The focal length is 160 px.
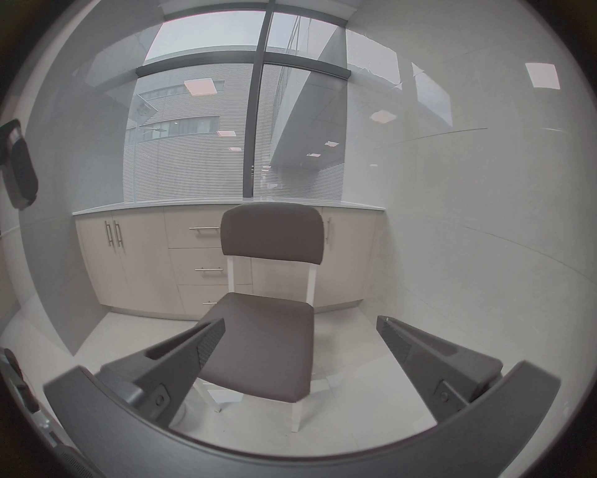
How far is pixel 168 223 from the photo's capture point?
67.2cm

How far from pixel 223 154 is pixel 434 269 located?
150.1 cm

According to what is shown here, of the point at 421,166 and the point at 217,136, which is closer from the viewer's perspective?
the point at 421,166

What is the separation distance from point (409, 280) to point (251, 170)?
123.3cm

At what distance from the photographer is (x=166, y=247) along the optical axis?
701mm

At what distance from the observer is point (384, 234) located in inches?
36.63

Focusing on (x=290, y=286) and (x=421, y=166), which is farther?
(x=290, y=286)

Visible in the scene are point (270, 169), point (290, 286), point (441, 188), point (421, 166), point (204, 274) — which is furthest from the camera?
point (270, 169)

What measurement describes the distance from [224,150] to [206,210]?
651 mm

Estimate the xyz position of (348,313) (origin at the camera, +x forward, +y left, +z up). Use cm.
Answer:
(113.6, -38.8, -56.9)

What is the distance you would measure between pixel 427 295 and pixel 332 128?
140.8cm

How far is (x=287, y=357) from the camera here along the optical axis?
35.2 cm

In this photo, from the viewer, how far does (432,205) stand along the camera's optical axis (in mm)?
599

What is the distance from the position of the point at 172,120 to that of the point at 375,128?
5.074 feet

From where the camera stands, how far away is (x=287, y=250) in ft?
1.834

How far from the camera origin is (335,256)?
0.939 meters

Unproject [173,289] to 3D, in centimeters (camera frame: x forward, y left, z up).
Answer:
(77.4, 72.6, -29.3)

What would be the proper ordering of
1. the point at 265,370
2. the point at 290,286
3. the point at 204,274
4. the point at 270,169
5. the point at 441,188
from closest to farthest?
the point at 265,370 → the point at 441,188 → the point at 204,274 → the point at 290,286 → the point at 270,169

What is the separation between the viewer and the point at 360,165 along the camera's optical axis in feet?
3.669

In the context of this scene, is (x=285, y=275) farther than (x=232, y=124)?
No

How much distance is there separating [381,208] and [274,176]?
0.817 m

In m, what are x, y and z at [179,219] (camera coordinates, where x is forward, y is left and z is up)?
(0.683, 0.584, 0.098)

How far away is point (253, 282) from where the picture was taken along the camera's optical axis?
0.873m
